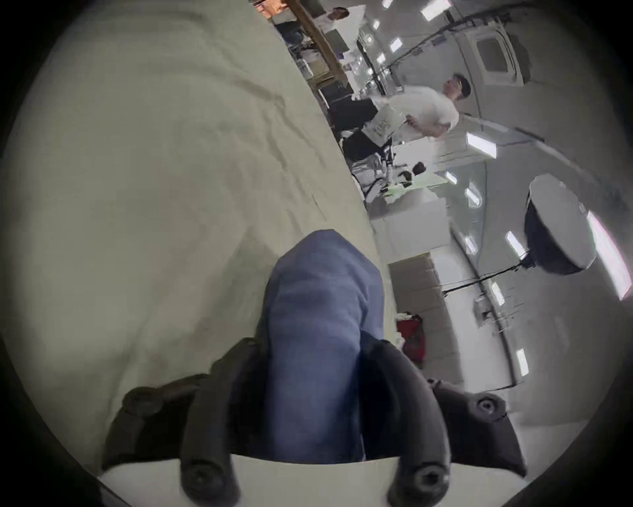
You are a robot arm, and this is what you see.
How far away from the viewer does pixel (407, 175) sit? ~101.8 inches
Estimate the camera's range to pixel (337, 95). ~221.1 inches
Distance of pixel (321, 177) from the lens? ~13.6 inches
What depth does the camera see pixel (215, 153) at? ~4.2 inches
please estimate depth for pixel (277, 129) ~8.3 inches
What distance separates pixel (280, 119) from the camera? ~8.9 inches
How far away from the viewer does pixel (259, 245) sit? ~5.2 inches
